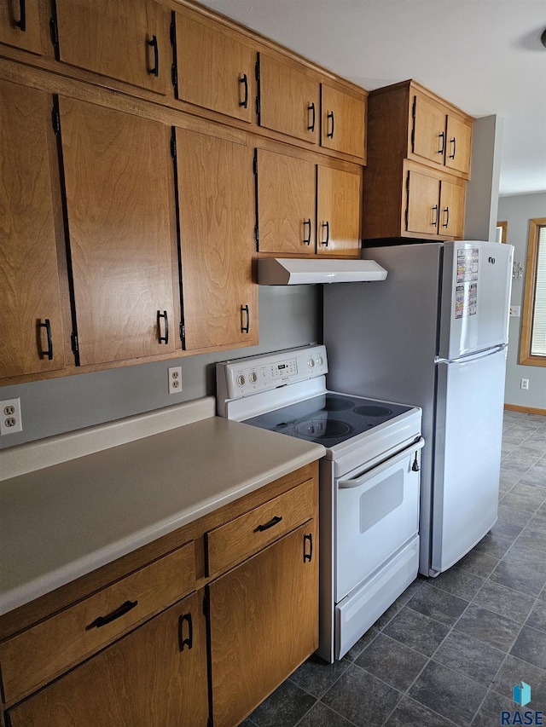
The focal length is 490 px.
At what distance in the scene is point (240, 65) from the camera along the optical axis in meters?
1.80

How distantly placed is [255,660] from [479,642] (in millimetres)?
1051

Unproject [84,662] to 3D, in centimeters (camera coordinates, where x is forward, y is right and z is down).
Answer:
(113, -44, 70)

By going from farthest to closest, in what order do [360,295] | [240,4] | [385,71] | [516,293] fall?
[516,293]
[360,295]
[385,71]
[240,4]

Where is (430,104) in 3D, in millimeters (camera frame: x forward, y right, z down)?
(2461, 795, -1310)

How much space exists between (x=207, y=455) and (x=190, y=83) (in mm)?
1273

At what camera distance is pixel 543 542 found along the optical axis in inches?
112

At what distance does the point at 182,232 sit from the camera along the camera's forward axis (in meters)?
1.69

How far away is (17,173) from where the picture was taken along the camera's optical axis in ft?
4.15

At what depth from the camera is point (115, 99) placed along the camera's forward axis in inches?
57.6

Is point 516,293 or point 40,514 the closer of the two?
point 40,514

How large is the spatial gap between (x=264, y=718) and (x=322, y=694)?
0.77 feet

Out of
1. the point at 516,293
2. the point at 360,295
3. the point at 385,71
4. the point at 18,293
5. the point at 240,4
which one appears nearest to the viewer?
the point at 18,293

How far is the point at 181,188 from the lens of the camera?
1667mm

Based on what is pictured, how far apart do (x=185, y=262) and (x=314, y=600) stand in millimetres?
1354

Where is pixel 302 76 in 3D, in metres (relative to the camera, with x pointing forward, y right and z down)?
(2.06, 0.12, -1.22)

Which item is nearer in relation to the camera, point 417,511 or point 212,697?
point 212,697

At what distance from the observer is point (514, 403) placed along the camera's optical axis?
5562 millimetres

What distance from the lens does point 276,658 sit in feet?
5.61

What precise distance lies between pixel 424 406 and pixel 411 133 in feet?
4.37

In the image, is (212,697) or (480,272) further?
(480,272)

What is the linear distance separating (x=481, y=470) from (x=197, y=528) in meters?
1.91

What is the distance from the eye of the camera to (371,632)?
2135mm
